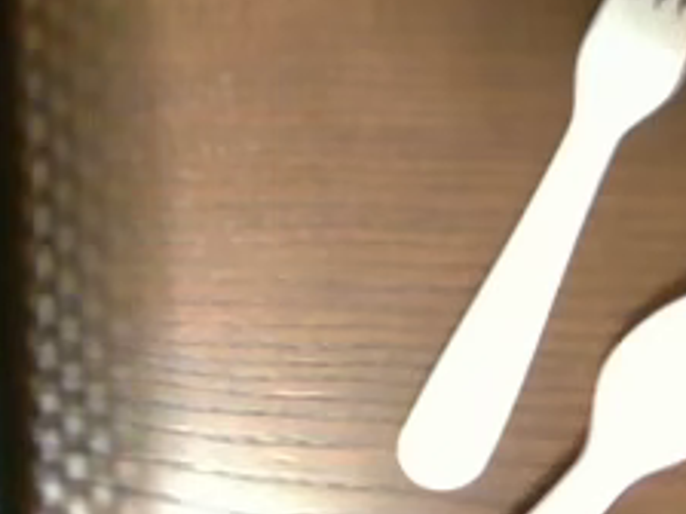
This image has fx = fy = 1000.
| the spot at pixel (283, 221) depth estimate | 26.9 cm. |
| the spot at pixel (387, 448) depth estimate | 27.0 cm. |
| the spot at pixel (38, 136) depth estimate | 27.0 cm. |
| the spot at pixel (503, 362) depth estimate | 26.8 cm. |
